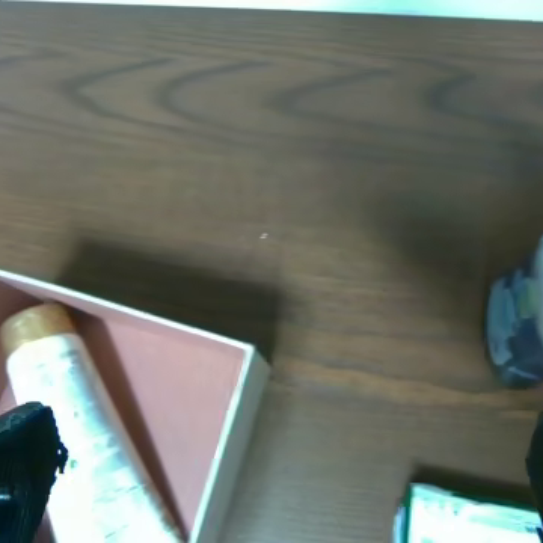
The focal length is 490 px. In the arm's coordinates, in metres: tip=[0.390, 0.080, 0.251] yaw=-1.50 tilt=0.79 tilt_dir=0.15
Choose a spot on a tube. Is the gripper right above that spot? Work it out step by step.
Tube: at (88, 423)
Spot straight below the gripper: (316, 453)
Offset right in the image ≈ -0.146 m
Offset up in the image ≈ 0.017 m
Image right, in the arm's axes = (cos(yaw), sin(yaw)) = (cos(-1.50), sin(-1.50)) = (0.071, -0.997)
Image up, in the arm's axes = (-sin(yaw), cos(yaw)) = (0.997, 0.071)
Move = offset right × image right + offset up × image up = -0.146 × (0.071, -0.997) + 0.017 × (0.997, 0.071) = (0.007, 0.147) m
New position = tip + move = (0.390, 0.080) + (0.007, 0.147) = (0.397, 0.227) m
Distance to move = √(0.007² + 0.147²) = 0.147 m
Lined up (within 0.02 m)? 0.147 ≥ 0.02, so no
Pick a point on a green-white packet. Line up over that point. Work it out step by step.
Green-white packet: at (471, 512)
Spot straight below the gripper: (316, 453)
Offset right in the image ≈ 0.095 m
Offset up in the image ≈ -0.034 m
Image right, in the arm's axes = (cos(yaw), sin(yaw)) = (cos(-1.50), sin(-1.50)) = (0.071, -0.997)
Image up, in the arm's axes = (-sin(yaw), cos(yaw)) = (0.997, 0.071)
Move = offset right × image right + offset up × image up = 0.095 × (0.071, -0.997) + (-0.034) × (0.997, 0.071) = (-0.027, -0.097) m
New position = tip + move = (0.390, 0.080) + (-0.027, -0.097) = (0.363, -0.017) m
Distance to move = √((-0.027)² + (-0.097)²) = 0.101 m
Lined up already (within 0.02 m)? 0.101 ≥ 0.02, so no
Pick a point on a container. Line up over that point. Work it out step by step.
Container: at (192, 376)
Spot straight below the gripper: (316, 453)
Offset right in the image ≈ -0.091 m
Offset up in the image ≈ 0.053 m
Image right, in the arm's axes = (cos(yaw), sin(yaw)) = (cos(-1.50), sin(-1.50)) = (0.071, -0.997)
Image up, in the arm's axes = (-sin(yaw), cos(yaw)) = (0.997, 0.071)
Move = offset right × image right + offset up × image up = -0.091 × (0.071, -0.997) + 0.053 × (0.997, 0.071) = (0.046, 0.094) m
New position = tip + move = (0.390, 0.080) + (0.046, 0.094) = (0.436, 0.174) m
Distance to move = √(0.046² + 0.094²) = 0.105 m
Lined up already (within 0.02 m)? 0.105 ≥ 0.02, so no
